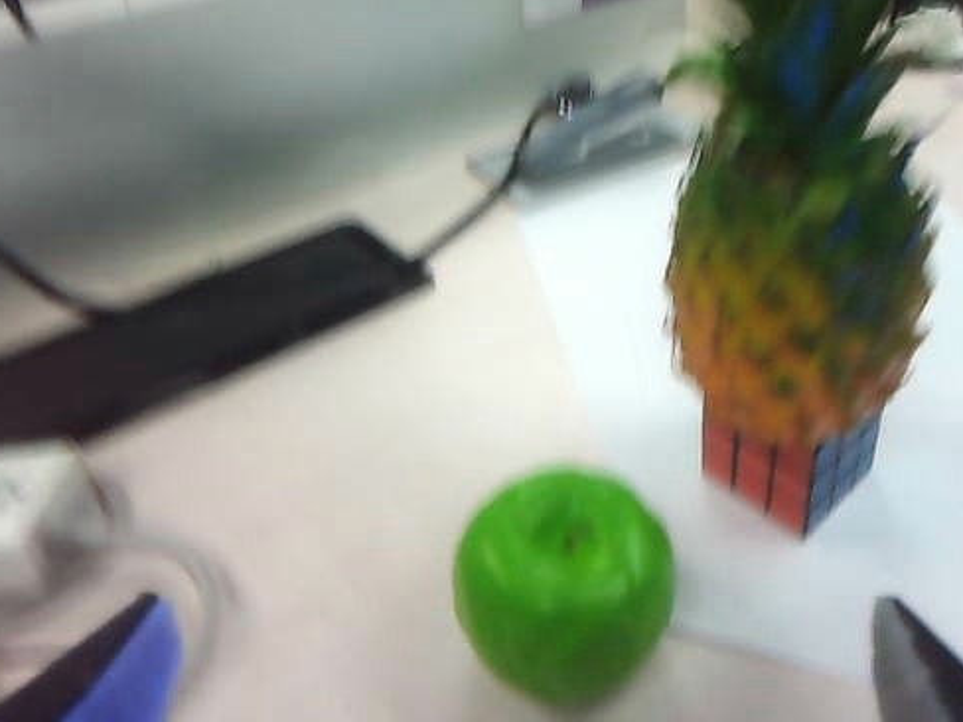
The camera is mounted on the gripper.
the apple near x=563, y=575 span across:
7.4 cm
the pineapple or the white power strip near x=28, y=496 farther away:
the white power strip
